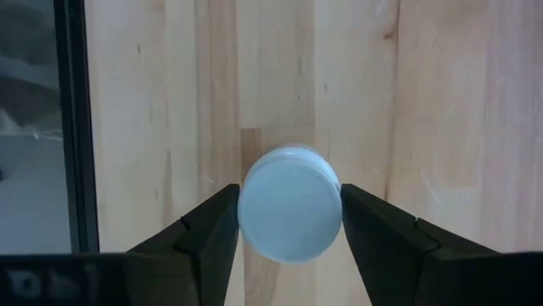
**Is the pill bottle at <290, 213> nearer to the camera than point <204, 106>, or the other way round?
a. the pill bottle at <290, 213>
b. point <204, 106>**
a

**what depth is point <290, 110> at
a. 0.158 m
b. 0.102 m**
a

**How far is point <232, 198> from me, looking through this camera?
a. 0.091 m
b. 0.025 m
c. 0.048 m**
a

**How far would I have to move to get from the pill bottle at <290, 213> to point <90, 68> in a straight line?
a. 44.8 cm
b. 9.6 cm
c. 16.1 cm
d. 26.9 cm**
c

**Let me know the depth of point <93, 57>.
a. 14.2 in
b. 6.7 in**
b

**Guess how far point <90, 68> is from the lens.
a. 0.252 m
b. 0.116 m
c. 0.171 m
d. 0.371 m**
c

